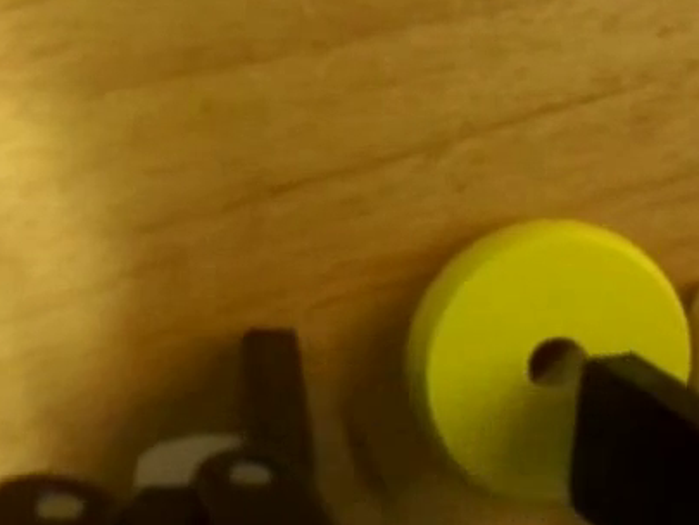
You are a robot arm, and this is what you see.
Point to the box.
This photo doesn't show any box.
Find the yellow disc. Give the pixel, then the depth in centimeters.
492,311, 16.6 cm
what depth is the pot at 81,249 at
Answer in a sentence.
This image doesn't seem to have a pot in it.
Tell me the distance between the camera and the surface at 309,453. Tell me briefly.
13.3 cm.
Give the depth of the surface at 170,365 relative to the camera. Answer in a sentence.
I'd say 16.9 cm.
